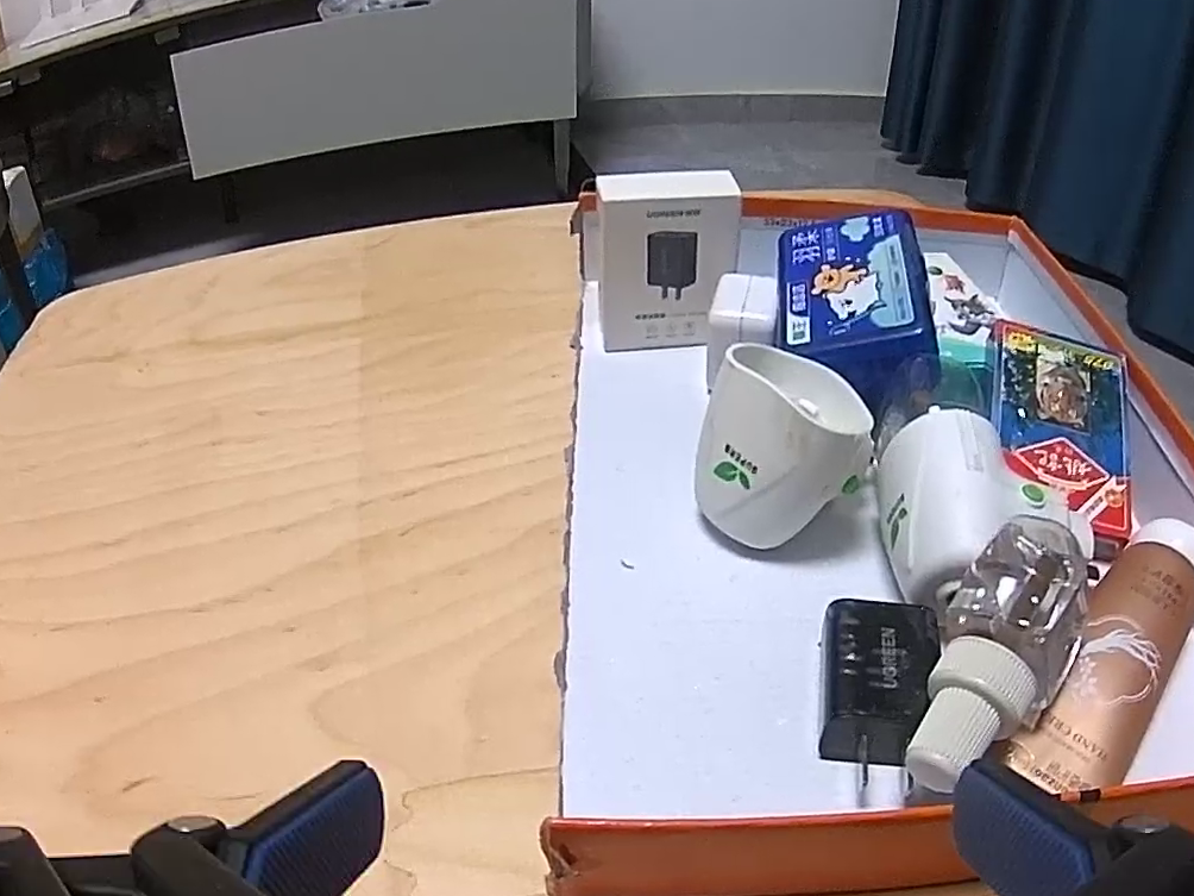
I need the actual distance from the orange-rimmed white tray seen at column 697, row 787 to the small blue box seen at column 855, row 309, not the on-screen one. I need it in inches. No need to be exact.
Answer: 7in
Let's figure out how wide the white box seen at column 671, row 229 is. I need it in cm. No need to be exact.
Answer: 6cm
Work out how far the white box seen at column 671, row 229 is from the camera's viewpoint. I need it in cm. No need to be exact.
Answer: 35cm
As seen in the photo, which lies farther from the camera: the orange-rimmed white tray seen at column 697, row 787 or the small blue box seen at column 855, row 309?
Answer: the small blue box
